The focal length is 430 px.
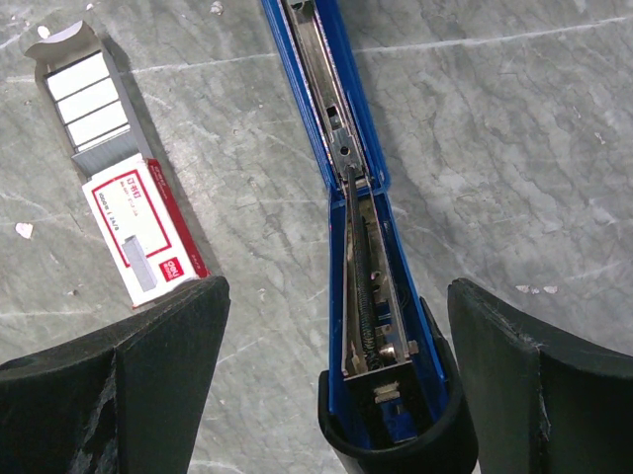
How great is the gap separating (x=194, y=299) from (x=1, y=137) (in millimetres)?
199

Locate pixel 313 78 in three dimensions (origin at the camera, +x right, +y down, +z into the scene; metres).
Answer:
(-0.001, -0.073, 0.197)

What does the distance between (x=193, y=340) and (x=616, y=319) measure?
207mm

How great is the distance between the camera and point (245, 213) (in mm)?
231

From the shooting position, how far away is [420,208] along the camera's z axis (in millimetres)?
217

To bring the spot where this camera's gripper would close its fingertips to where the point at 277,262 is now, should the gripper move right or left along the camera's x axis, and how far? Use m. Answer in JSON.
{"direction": "left", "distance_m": 0.028}

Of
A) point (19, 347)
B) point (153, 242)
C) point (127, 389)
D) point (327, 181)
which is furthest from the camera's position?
point (19, 347)

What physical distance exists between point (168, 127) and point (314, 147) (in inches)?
3.30

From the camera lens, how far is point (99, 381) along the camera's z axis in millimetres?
79

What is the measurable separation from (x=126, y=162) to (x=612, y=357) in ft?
0.719

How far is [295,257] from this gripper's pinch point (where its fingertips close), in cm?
8.2

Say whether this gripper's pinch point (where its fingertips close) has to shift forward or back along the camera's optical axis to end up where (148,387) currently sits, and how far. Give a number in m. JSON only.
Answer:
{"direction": "back", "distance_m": 0.053}

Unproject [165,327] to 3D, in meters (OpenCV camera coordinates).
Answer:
(-0.036, 0.021, 0.105)

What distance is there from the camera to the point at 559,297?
21.0 cm

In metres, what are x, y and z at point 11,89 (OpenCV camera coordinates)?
(-0.165, -0.080, 0.245)

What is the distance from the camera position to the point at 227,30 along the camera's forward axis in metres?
0.225

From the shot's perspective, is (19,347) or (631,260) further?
(19,347)

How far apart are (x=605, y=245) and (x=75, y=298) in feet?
0.935

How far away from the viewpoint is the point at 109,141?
0.756 ft

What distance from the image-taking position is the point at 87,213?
0.802 ft

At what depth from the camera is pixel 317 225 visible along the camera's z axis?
0.226 meters

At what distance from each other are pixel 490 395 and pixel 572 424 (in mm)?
40

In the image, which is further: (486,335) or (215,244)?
(215,244)

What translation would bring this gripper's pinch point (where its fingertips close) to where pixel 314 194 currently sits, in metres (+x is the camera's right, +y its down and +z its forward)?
(-0.008, -0.040, 0.076)

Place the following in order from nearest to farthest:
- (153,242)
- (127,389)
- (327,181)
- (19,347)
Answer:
(127,389) < (327,181) < (153,242) < (19,347)

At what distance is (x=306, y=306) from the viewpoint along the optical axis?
0.754 ft

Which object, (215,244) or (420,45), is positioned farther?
(215,244)
